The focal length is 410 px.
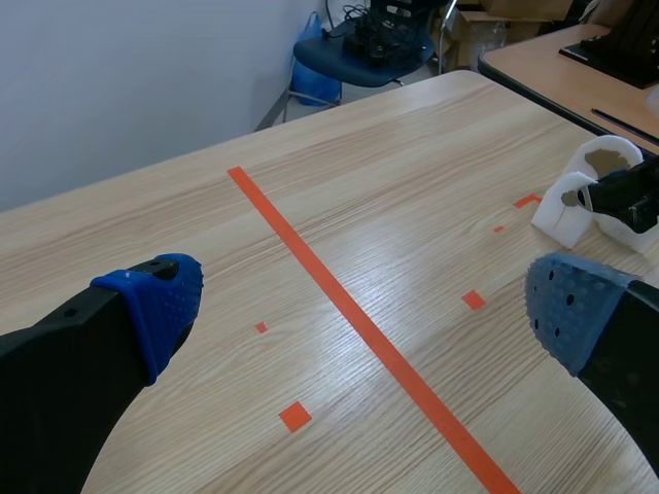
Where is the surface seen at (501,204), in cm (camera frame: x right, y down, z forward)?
(22.1, -6.6, 52.7)

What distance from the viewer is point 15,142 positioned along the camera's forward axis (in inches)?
30.35

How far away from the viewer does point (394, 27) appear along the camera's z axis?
1640 mm

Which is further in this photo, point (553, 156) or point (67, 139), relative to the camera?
point (67, 139)

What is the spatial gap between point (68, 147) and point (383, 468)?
3.042 ft

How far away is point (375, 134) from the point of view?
61.7 cm

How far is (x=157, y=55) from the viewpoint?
1.05 m

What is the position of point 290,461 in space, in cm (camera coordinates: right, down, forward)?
(-3.3, 16.0, 31.1)

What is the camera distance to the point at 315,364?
14.36 inches

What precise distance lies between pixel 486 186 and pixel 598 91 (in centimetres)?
42.1

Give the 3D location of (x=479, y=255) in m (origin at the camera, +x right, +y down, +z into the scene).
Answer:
(0.168, 0.001, 0.465)

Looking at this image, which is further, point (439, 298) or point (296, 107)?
point (296, 107)

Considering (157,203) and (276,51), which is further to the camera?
(276,51)

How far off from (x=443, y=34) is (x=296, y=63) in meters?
0.76

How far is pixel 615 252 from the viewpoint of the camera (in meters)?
0.48

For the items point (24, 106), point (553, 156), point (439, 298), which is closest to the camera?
point (439, 298)

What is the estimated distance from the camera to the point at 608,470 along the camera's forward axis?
31.8 cm

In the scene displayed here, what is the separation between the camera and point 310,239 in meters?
0.47

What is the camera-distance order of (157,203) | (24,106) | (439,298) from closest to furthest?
(439,298), (157,203), (24,106)

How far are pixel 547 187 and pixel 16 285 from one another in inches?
25.35

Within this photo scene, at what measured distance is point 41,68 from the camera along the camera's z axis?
2.531 feet

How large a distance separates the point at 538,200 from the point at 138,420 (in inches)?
20.57

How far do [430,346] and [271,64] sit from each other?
5.348 feet
